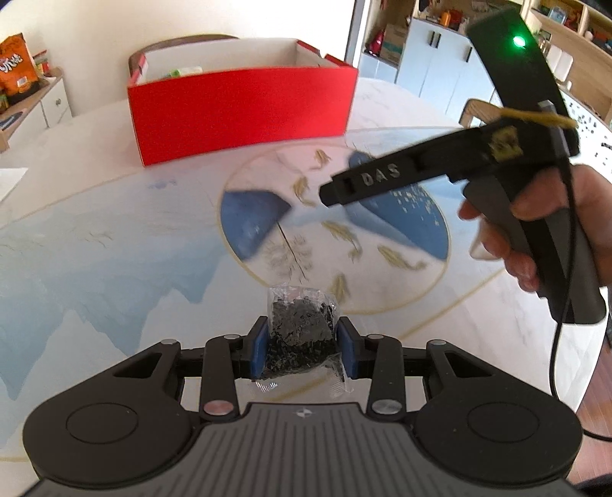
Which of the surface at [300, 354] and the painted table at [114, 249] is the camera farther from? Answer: The painted table at [114, 249]
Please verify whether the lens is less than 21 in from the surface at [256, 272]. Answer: Yes
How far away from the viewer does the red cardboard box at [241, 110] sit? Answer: 11.5 in
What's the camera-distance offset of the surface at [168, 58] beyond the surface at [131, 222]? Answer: 4.1 in
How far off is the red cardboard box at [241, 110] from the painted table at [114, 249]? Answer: 8.0 in
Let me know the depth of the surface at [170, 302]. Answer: 7.9 in
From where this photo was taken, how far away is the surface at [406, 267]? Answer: 9.7 in
